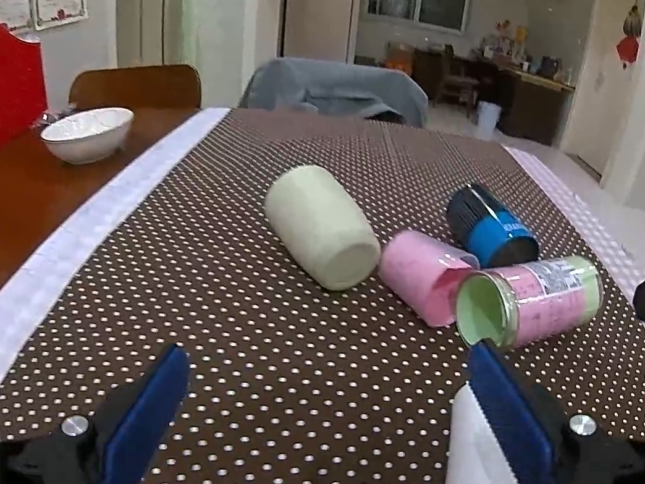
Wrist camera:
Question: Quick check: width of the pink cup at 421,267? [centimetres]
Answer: 6.9 centimetres.

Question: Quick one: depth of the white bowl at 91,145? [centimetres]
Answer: 49.7 centimetres.

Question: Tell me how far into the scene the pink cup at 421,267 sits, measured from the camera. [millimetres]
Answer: 293 millimetres.

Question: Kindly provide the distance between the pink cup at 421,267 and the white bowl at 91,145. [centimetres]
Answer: 51.4 centimetres.

